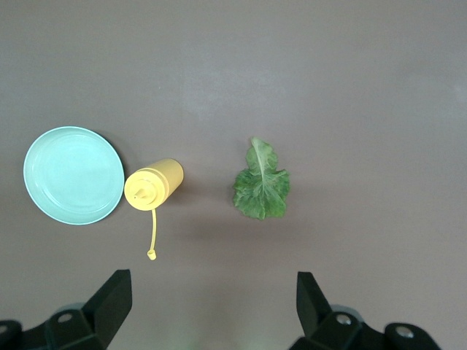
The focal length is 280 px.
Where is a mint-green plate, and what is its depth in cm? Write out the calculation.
Position in the image: (74, 169)
Edges: (23, 175), (123, 175)
Size in the image = 123 - 23 = 100 px
Real size ≈ 19.6 cm
Depth = focal length * real size / size in the image = 280 * 19.6 / 100 = 54.9 cm
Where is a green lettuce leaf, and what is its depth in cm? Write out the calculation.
Position in the image: (261, 187)
Edges: (253, 217), (274, 153)
Size in the image = sqrt((274 - 253)^2 + (217 - 153)^2) = 67 px
Real size ≈ 14.1 cm
Depth = focal length * real size / size in the image = 280 * 14.1 / 67 = 58.9 cm
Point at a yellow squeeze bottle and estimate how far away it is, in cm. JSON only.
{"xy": [149, 185], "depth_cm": 41.3}
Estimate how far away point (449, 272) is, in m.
0.62
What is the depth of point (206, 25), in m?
0.54
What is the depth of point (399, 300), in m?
0.64
